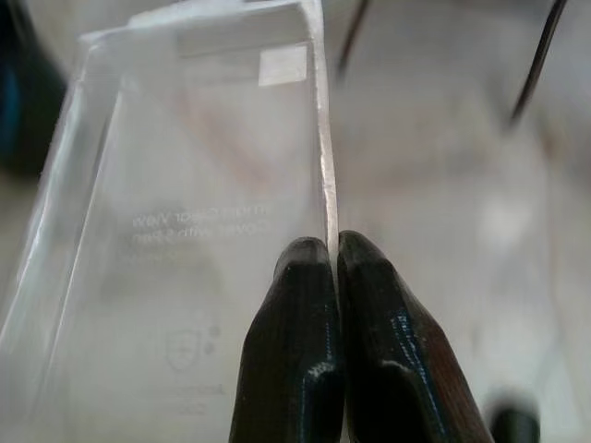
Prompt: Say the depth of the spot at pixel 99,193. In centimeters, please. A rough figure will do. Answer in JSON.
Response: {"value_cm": 14}

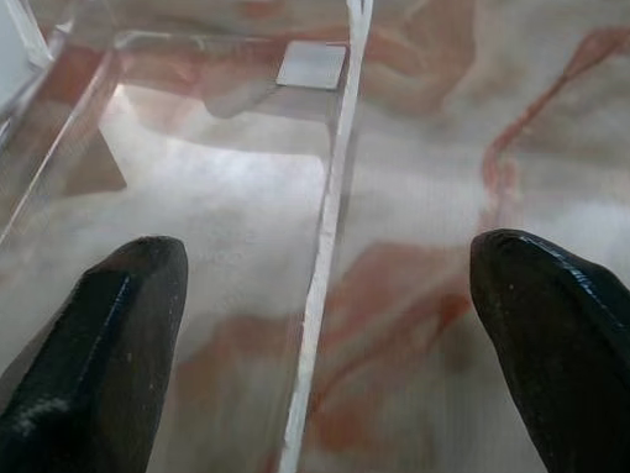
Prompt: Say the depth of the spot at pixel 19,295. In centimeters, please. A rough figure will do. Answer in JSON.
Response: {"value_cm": 12}

